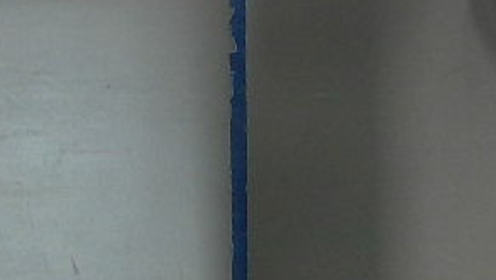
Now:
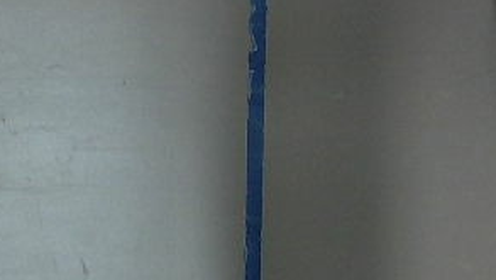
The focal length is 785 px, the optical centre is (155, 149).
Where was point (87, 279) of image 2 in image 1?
[78, 279]
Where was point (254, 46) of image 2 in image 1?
[235, 48]
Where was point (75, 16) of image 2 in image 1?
[59, 22]
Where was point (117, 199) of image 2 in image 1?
[105, 200]
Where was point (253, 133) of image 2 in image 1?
[236, 132]
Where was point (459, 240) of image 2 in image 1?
[442, 232]
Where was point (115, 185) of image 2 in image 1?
[103, 187]
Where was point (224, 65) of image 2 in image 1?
[206, 66]
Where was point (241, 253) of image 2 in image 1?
[228, 250]
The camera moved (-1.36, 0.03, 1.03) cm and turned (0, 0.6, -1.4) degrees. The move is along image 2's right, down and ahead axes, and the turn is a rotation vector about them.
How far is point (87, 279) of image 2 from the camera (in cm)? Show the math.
In image 1: (78, 279)
Lens distortion: small
Without the rotation = (78, 279) rotated by (0, -0.6, 1.4) degrees = (67, 277)
Shift in x = 67 - 87 = -20 px
Pixels from centre = 67 - 155 = -88 px
Depth = (focal length * move right - pixels from centre * move ahead) / shift = (785 * (-1.36) - (-88) * 1.03) / (-20) = (-1067.6 - (-90.64)) / (-20) = -976.96 / (-20) = 48.8 cm
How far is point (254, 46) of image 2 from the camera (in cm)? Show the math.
In image 1: (235, 48)
Lens distortion: small
Without the rotation = (235, 48) rotated by (0, -0.6, 1.4) degrees = (229, 50)
Shift in x = 229 - 254 = -25 px
Pixels from centre = 229 - 155 = 74 px
Depth = (focal length * move right - pixels from centre * move ahead) / shift = (785 * (-1.36) - 74 * 1.03) / (-25) = (-1067.6 - 76.22) / (-25) = -1143.82 / (-25) = 45.8 cm
